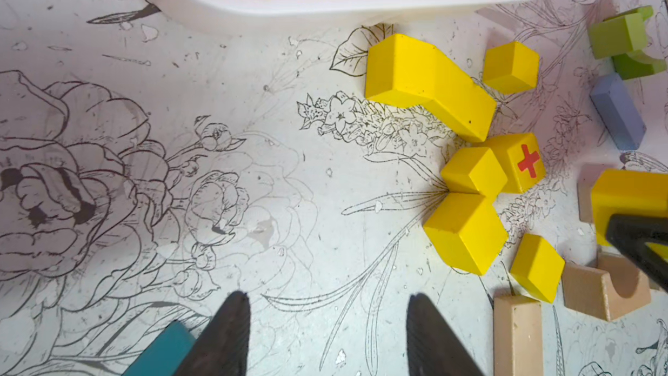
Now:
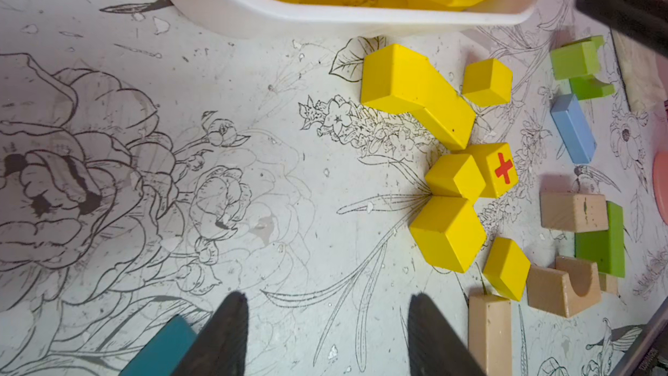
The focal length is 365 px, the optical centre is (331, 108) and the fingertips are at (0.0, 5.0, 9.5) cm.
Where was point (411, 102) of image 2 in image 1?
[417, 95]
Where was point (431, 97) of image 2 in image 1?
[441, 88]
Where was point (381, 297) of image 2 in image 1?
[392, 299]
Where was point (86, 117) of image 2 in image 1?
[78, 128]
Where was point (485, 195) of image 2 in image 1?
[507, 190]
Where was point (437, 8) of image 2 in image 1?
out of view
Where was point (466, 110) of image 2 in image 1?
[485, 99]
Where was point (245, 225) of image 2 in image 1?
[243, 229]
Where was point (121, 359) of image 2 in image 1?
[121, 363]
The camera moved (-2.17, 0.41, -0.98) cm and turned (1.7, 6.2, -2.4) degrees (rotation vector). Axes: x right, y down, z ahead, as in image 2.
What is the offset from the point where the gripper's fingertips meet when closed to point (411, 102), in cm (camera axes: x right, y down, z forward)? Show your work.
In image 1: (417, 95)
Lens distortion: small
Corrected for the turn = (417, 95) rotated by (-1.7, -6.2, 2.4) degrees = (376, 109)
Shift in x = 376 − 411 = -35 px
Pixels from centre = 376 − 331 = 45 px
Depth = (focal length × move right − pixels from centre × move ahead) ÷ shift = (365 × (-2.17) − 45 × (-0.98)) ÷ (-35) = (-792.05 − (-44.1)) ÷ (-35) = -747.95 ÷ (-35) = 21.4 cm
Right of the camera = (x − centre x) × depth ÷ focal length = (411 − 331) × 21.4 ÷ 365 = 4.7 cm
Down from the camera = (y − centre y) × depth ÷ focal length = (102 − 108) × 21.4 ÷ 365 = -0.4 cm
From the fingertips = (right, down, depth) − fingertips = (4.7, -0.4, 21.4) − (0.0, 5.0, 9.5) = (4.7, -5.4, 11.9) cm
Between the fingers? no
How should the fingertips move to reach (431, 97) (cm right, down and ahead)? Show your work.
In image 1: (441, 88)
Lens distortion: small
Corrected for the turn = (441, 88) rotated by (-1.7, -6.2, 2.4) degrees = (400, 103)
Shift in x = 400 − 431 = -31 px
Pixels from centre = 400 − 331 = 69 px
Depth = (focal length × move right − pixels from centre × move ahead) ÷ shift = (365 × (-2.17) − 69 × (-0.98)) ÷ (-31) = (-792.05 − (-67.62)) ÷ (-31) = -724.43 ÷ (-31) = 23.4 cm
Right of the camera = (x − centre x) × depth ÷ focal length = (431 − 331) × 23.4 ÷ 365 = 6.4 cm
Down from the camera = (y − centre y) × depth ÷ focal length = (97 − 108) × 23.4 ÷ 365 = -0.7 cm
From the fingertips = (right, down, depth) − fingertips = (6.4, -0.7, 23.4) − (0.0, 5.0, 9.5) = (6.4, -5.7, 13.9) cm
Between the fingers? no
